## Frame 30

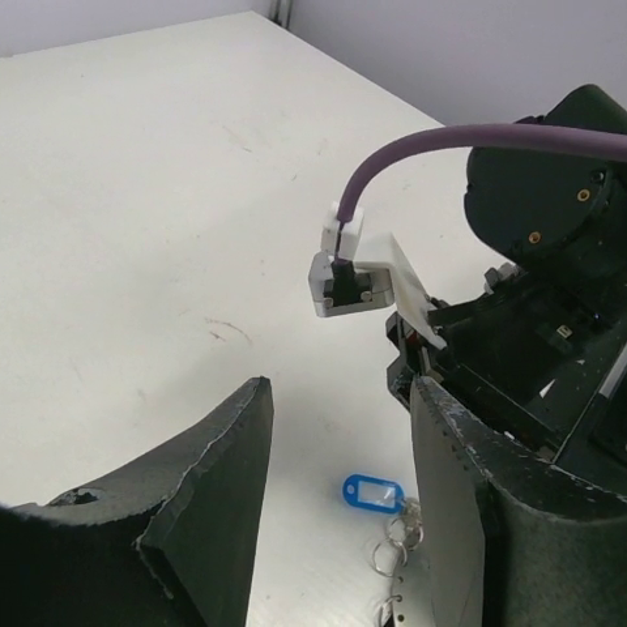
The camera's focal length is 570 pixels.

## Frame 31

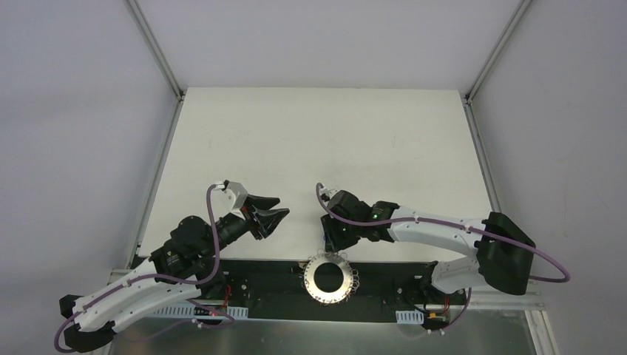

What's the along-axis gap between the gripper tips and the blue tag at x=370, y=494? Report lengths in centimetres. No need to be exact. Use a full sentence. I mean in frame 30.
Along the gripper's pointing direction, the blue tag at x=370, y=494 lies ahead of the fingertips by 8 cm.
